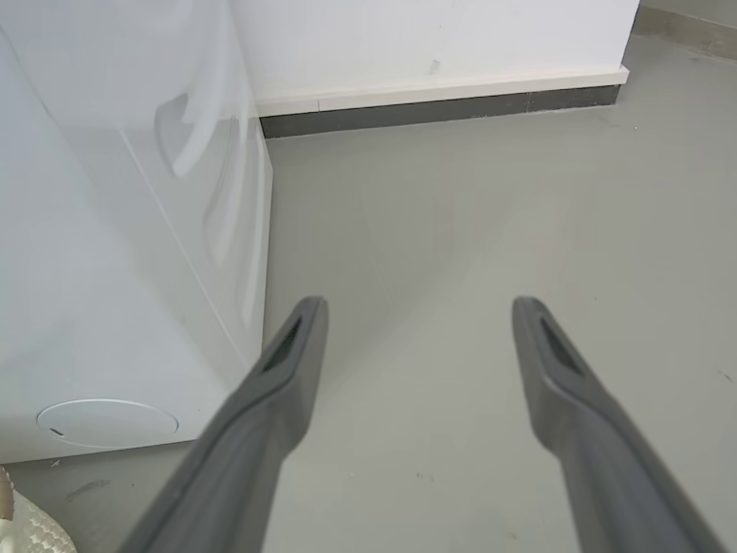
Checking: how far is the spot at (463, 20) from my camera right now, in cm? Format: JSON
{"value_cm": 75.6}
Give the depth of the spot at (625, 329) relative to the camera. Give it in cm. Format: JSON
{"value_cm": 56.4}
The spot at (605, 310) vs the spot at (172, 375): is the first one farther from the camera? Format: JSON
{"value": true}
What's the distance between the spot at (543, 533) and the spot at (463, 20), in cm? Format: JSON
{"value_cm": 74.5}
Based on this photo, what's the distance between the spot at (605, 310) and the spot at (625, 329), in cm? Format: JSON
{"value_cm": 3.5}
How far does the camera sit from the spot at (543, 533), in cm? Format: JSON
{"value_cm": 42.7}
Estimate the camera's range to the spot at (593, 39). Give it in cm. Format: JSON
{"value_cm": 78.9}
